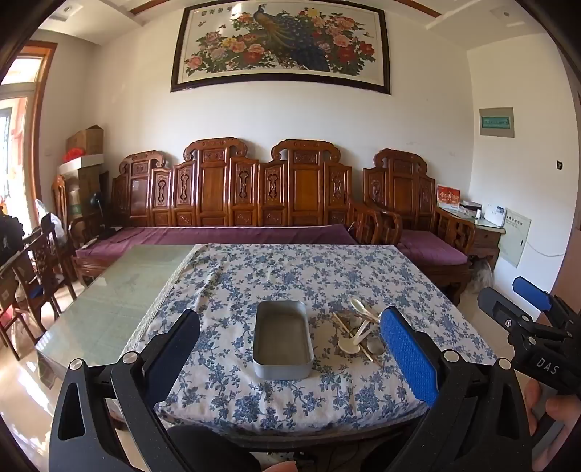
Input: what is distance of the metal tray at pixel 283,338 to the camera
Report lengths in cm. Answer in a sentence.
Output: The image puts the metal tray at pixel 283,338 at a depth of 51.2 cm.
Input: Compute the depth difference, the wooden sofa at pixel 232,196 minus the point at 338,416. Report lengths in cm. Answer in a sentence.
Output: Relative to the camera, the wooden sofa at pixel 232,196 is deeper than the point at 338,416 by 129.6 cm.
Input: Checking: how far is the point at 352,205 from my camera right now in cm? Answer in a sentence.
Output: The point at 352,205 is at a depth of 153.7 cm.
Input: Judging from the image, how far is the point at 159,133 from the point at 270,423 in cm? Answer in a sentence.
Output: The real-world distance between the point at 159,133 and the point at 270,423 is approximately 203.2 cm.
Input: Which one's nearer, the table at pixel 120,291 or the point at 159,133? Answer in a sentence.
Output: Of the table at pixel 120,291 and the point at 159,133, the one in front from the camera's view is the table at pixel 120,291.
Input: Check whether the distance from the camera to the point at 270,423 is below 20 cm.
Output: no
Input: depth from camera for the point at 282,198
Report lengths in cm. Answer in a sentence.
Output: The point at 282,198 sits 162.9 cm from the camera.
Input: How far into the scene is the point at 275,287, counting from the camera in cm? Answer in a sentence.
Output: The point at 275,287 has a depth from the camera of 72.1 cm.
